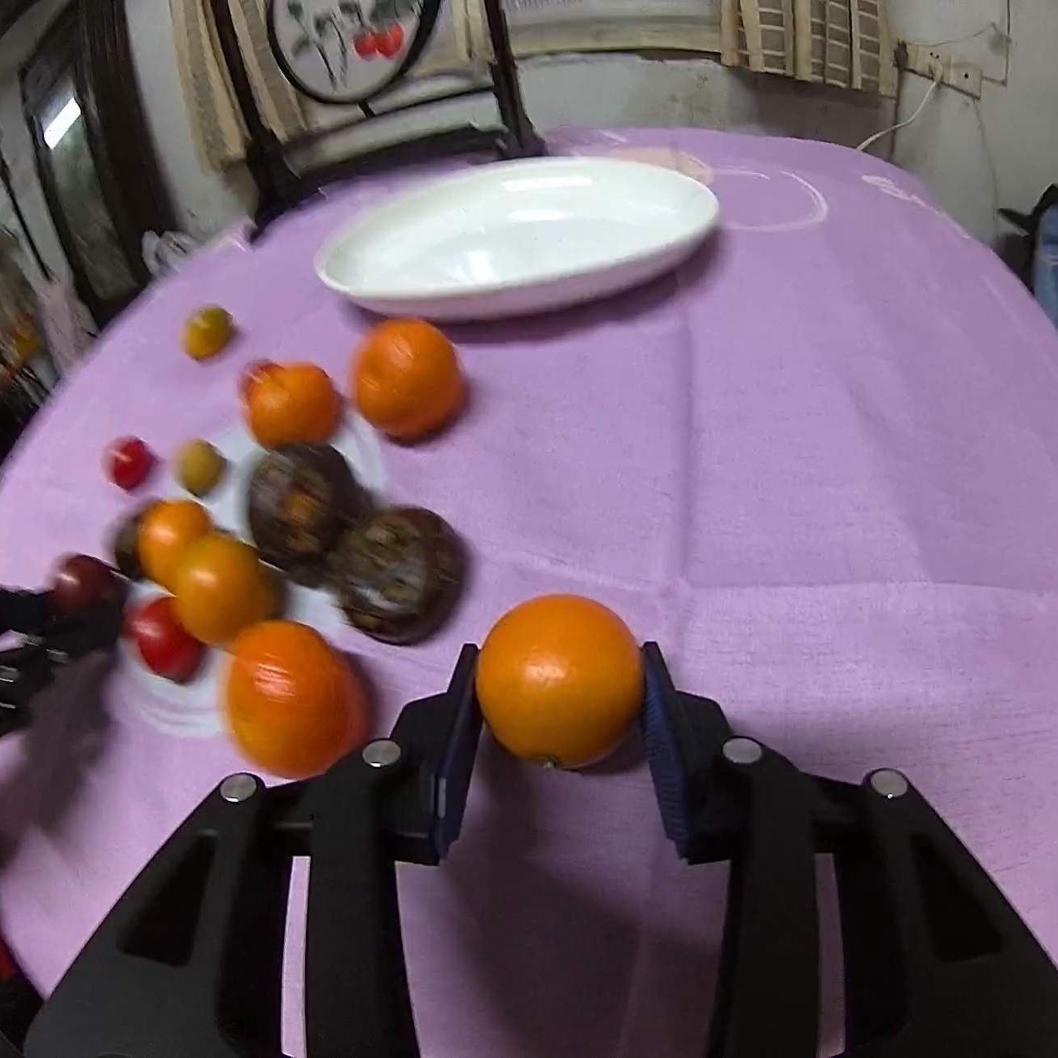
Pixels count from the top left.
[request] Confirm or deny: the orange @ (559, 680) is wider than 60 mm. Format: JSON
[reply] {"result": false}
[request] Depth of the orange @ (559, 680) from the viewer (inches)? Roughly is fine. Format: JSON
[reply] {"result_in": 4}
